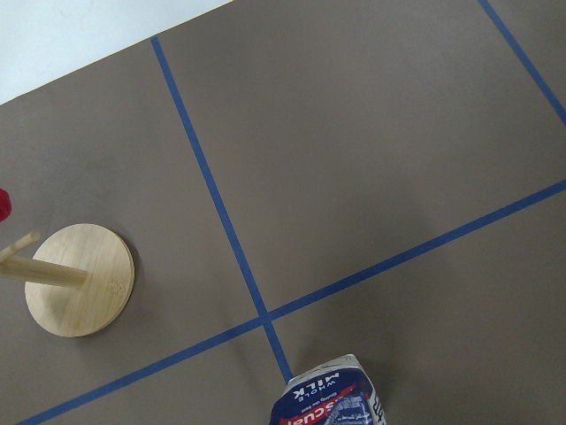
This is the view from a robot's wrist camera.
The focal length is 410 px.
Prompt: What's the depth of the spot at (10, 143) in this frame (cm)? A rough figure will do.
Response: 53

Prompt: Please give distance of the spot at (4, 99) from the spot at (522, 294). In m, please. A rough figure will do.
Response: 0.68

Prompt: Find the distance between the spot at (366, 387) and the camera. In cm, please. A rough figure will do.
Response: 29

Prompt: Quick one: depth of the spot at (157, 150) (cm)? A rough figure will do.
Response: 51

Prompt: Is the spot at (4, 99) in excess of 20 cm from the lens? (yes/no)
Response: yes

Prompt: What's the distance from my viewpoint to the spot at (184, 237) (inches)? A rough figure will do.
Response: 19

